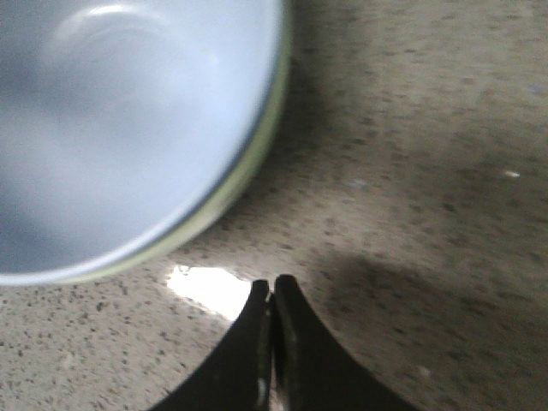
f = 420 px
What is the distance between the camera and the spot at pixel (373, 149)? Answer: 16.1 cm.
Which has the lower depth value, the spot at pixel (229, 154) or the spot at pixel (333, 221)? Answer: The spot at pixel (229, 154).
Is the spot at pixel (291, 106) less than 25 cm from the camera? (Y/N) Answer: Y.
